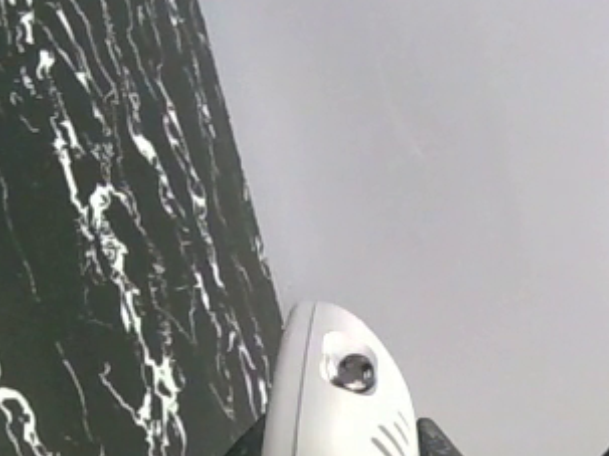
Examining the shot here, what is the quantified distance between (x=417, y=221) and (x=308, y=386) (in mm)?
644

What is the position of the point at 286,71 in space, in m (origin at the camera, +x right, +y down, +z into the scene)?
(-0.015, -0.140, 0.735)

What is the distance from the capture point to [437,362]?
0.75m

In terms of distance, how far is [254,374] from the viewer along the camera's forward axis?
0.63m

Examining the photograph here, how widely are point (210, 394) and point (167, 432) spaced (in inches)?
2.80

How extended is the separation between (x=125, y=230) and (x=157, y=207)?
0.05 m

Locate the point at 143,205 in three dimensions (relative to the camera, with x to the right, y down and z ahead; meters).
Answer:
(-0.101, -0.013, 0.509)

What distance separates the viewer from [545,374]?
72.7 centimetres

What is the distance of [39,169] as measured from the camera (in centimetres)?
41.0

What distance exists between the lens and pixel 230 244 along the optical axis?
0.64 m

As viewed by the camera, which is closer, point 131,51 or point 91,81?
point 91,81

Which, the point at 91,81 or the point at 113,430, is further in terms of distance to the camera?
the point at 91,81

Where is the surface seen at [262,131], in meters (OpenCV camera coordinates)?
(-0.038, -0.086, 0.739)

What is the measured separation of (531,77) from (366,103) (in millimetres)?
146

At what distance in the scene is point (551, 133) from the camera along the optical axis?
2.278 feet

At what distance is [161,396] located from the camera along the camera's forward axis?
0.47 m

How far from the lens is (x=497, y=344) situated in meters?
0.73

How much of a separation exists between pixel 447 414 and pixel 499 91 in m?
0.31

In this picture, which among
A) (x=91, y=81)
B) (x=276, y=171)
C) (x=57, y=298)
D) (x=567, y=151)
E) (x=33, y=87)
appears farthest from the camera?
(x=276, y=171)

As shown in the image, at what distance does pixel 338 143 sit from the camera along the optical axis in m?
0.73

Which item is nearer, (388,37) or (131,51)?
(131,51)

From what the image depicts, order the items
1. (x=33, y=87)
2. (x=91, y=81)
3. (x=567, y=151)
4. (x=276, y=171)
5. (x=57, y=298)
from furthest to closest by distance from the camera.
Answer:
(x=276, y=171) > (x=567, y=151) > (x=91, y=81) > (x=33, y=87) > (x=57, y=298)

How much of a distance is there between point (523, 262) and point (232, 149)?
0.28 m
